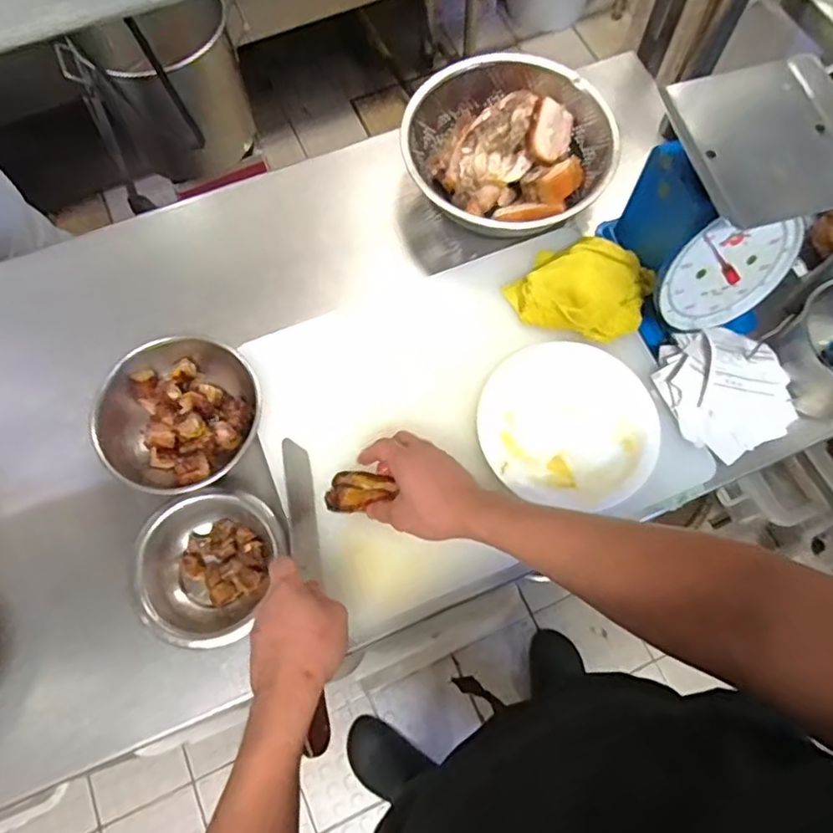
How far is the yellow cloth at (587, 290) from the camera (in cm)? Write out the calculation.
Edges: (503, 290), (653, 290)
True span ~ 17.1 cm
Span in pixels = 653 - 503 = 150 px
Focal length ~ 620 px
Depth = focal length * true span / span in pixels = 620 * 17.1 / 150 = 70.7 cm
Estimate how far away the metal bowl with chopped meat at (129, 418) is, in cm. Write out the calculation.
Edges: (90, 415), (260, 415)
True span ~ 18.3 cm
Span in pixels = 260 - 90 = 170 px
Depth = focal length * true span / span in pixels = 620 * 18.3 / 170 = 66.7 cm
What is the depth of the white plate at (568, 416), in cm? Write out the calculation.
Edges: (476, 426), (661, 427)
True span ~ 19.8 cm
Span in pixels = sqrt((661 - 476)**2 + (427 - 426)**2) = 185 px
Depth = focal length * true span / span in pixels = 620 * 19.8 / 185 = 66.4 cm
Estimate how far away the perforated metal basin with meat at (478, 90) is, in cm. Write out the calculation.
Edges: (398, 141), (620, 141)
True span ~ 27.3 cm
Span in pixels = 620 - 398 = 222 px
Depth = focal length * true span / span in pixels = 620 * 27.3 / 222 = 76.2 cm
